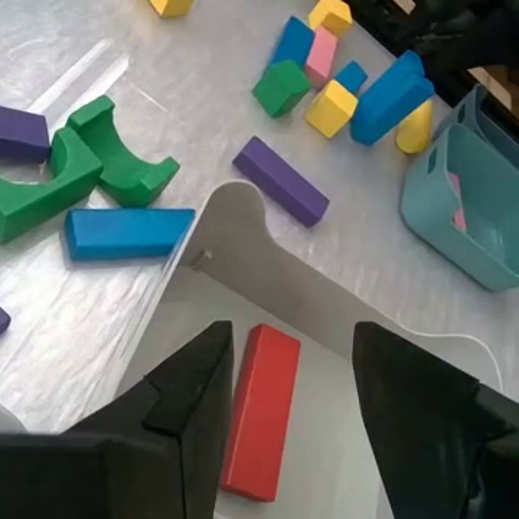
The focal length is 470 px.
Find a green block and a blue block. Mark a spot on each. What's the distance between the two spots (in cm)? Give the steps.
Green block: at (134, 179), depth ≈ 26.6 cm
Blue block: at (108, 232), depth ≈ 24.9 cm
Offset in the image plane ≈ 3.3 cm
Depth offset = 26.6 − 24.9 = 1.7 cm
Total distance = √(offset in the image plane² + depth offset²) = √(3.3² + 1.7²) = 3.7 cm
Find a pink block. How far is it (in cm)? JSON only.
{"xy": [320, 62], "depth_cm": 43.0}
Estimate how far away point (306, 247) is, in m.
0.34
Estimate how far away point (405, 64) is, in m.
0.38
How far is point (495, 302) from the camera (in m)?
0.44
